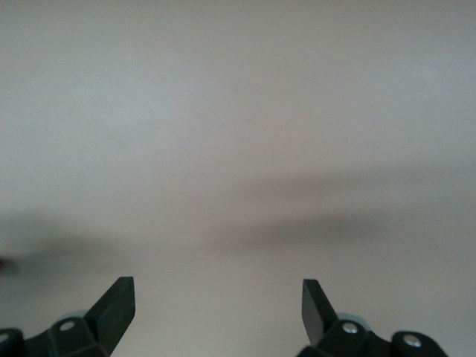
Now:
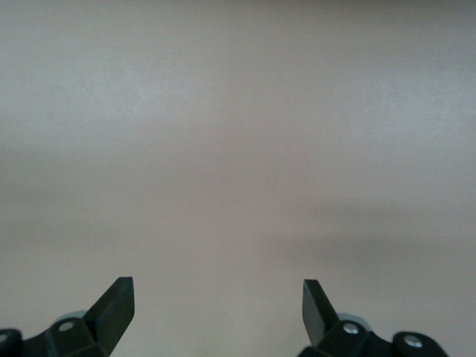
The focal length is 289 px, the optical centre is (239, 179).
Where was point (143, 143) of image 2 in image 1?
[281, 180]
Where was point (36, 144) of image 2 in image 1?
[137, 200]
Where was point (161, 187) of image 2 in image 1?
[309, 232]
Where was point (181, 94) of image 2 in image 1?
[328, 107]
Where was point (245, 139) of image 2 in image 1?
[418, 155]
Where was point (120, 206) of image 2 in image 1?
[255, 265]
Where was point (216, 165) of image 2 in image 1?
[380, 195]
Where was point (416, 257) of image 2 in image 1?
out of view
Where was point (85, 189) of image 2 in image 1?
[207, 249]
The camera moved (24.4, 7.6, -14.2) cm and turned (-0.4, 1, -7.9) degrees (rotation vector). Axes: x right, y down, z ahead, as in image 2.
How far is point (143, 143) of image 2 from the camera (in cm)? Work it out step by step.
Same point in image 1: (281, 180)
Lens distortion: small
With the camera's turn undone = (281, 180) rotated by (0.4, -1, 7.9) degrees = (275, 183)
Parallax in x = 275 - 143 = 132 px
Pixels from centre = 275 - 239 = 36 px
Depth = (focal length × move right - pixels from centre × move ahead) / parallax = (289 × 24.4 - 36 × (-14.2)) / 132 = (7051.6 - (-511.2)) / 132 = 7562.8 / 132 = 57.3 cm
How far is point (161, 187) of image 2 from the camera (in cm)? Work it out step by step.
Same point in image 1: (309, 232)
Lens distortion: small
With the camera's turn undone = (309, 232) rotated by (0.4, -1, 7.9) degrees = (296, 238)
Parallax in x = 296 - 161 = 135 px
Pixels from centre = 296 - 239 = 57 px
Depth = (focal length × move right - pixels from centre × move ahead) / parallax = (289 × 24.4 - 57 × (-14.2)) / 135 = (7051.6 - (-809.4)) / 135 = 7861 / 135 = 58.2 cm
